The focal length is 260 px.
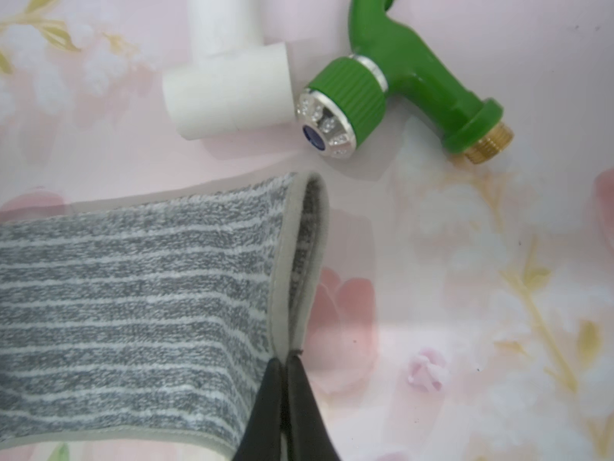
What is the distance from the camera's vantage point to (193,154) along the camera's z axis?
14.8cm

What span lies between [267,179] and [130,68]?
0.107m

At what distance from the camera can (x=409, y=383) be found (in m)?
0.157

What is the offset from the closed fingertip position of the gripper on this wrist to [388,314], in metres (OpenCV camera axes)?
(0.056, -0.004, 0.060)

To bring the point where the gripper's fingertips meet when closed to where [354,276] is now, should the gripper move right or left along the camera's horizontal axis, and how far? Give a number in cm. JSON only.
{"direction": "right", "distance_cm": 3.6}

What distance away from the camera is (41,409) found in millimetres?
144

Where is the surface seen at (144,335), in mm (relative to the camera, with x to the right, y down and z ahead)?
(-97, 58, 144)

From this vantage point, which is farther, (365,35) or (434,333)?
(434,333)

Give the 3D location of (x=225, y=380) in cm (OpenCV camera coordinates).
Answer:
(-4.6, 7.9, 14.2)

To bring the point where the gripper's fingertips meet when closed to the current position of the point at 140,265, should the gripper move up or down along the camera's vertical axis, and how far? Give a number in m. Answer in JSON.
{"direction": "up", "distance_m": 0.030}

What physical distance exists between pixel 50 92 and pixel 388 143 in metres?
0.211

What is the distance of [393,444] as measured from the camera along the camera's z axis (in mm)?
157

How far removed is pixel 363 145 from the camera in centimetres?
15.3

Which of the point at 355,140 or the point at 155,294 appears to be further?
the point at 155,294

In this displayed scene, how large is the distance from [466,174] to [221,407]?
0.607 feet

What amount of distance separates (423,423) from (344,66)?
0.184 metres

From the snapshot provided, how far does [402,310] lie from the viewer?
15.6 centimetres

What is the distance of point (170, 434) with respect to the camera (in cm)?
14.7

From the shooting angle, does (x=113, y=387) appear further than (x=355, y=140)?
Yes

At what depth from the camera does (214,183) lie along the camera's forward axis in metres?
0.149

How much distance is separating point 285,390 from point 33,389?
6.97 inches

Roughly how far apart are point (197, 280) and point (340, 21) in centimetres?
16.3

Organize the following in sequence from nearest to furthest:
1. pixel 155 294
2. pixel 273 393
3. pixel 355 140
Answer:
pixel 273 393, pixel 355 140, pixel 155 294

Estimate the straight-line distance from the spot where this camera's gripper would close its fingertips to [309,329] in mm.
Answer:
59

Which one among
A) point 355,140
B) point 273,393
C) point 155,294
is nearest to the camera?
point 273,393

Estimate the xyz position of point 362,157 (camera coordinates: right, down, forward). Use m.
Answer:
(0.031, -0.040, 0.153)

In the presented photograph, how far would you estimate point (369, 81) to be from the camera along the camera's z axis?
11.7cm
